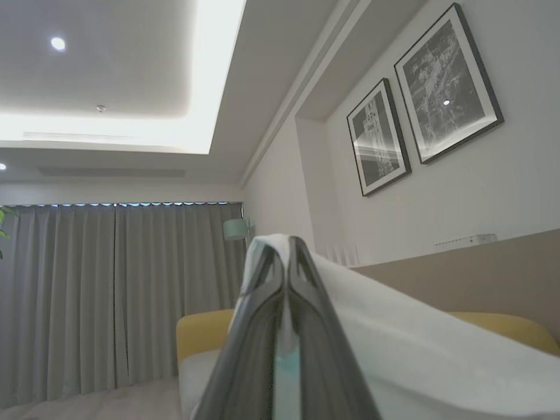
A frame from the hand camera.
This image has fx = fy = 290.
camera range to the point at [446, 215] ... 4.4 ft
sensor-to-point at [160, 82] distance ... 7.6 ft
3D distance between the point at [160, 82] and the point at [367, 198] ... 6.1 ft
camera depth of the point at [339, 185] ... 7.2 ft
